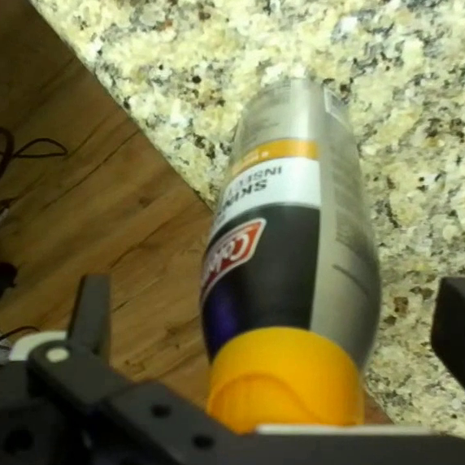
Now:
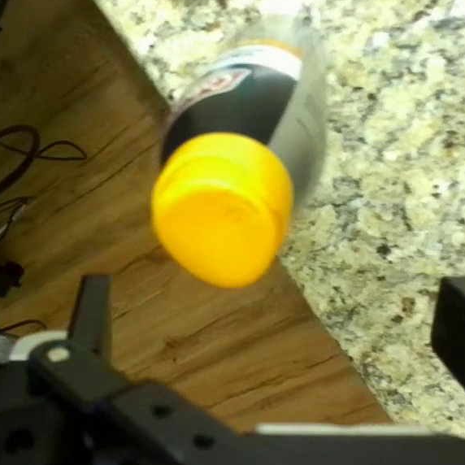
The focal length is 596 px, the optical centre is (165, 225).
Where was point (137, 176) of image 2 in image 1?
[123, 166]
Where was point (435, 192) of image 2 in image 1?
[421, 185]
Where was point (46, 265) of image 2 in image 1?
[40, 263]
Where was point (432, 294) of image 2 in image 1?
[425, 292]
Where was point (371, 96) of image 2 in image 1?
[344, 87]
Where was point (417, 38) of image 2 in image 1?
[390, 20]
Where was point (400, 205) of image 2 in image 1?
[384, 201]
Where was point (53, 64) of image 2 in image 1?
[25, 59]
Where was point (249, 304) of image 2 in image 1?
hidden
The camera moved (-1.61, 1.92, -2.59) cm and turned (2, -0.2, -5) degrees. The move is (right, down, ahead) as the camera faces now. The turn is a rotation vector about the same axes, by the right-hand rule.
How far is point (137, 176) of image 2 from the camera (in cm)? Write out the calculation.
Match in image 1: (123, 166)
Lens distortion: small
Corrected for the turn = (123, 166) rotated by (-2, 0.2, 5) degrees = (130, 184)
Shift in y = 184 - 176 = 8 px, too small to triangulate
Depth by eye ~ 133.6 cm
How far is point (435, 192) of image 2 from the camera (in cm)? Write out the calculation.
Match in image 1: (421, 185)
Lens distortion: small
Corrected for the turn = (421, 185) rotated by (-2, 0.2, 5) degrees = (425, 228)
Shift in y = 228 - 192 = 36 px
Pixels from centre = 228 - 225 = 3 px
Depth = (focal length * move down - pixels from centre * move ahead) / shift = (596 * 1.92 - 3 * (-2.59)) / 36 = (1144.32 - (-7.77)) / 36 = 1152.09 / 36 = 32.0 cm
